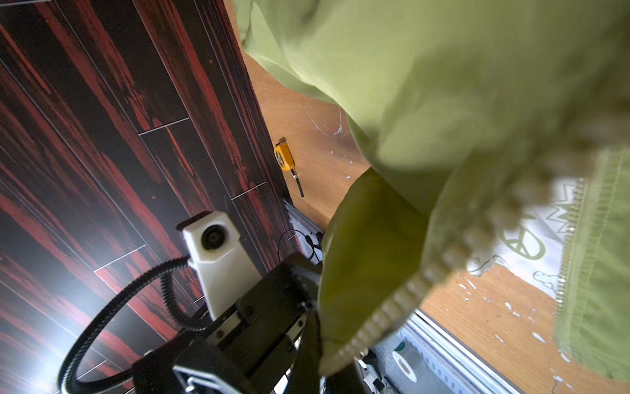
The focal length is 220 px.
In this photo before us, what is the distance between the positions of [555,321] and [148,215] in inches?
28.47

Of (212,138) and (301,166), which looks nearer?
(301,166)

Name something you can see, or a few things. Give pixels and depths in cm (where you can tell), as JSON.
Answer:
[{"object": "zipper teeth", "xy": [392, 307]}, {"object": "yellow tape measure", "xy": [284, 157], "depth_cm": 50.8}]

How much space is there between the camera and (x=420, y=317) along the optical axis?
349mm

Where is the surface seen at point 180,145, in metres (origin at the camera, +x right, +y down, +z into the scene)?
(-0.349, -0.115, 0.545)

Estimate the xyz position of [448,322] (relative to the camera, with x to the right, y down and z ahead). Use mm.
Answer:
(173, 164, 300)

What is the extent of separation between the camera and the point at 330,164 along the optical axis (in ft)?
1.244

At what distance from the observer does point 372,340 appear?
0.235 feet

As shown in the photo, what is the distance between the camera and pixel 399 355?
0.403 meters

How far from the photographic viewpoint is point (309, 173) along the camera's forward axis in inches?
18.66

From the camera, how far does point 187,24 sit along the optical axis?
0.490 meters

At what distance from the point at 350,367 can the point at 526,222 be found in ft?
0.569

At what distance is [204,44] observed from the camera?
20.33 inches

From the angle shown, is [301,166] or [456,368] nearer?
[456,368]

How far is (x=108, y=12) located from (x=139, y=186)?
1.063ft

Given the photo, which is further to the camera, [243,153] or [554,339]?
[243,153]

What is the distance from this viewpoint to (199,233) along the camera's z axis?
0.173 m
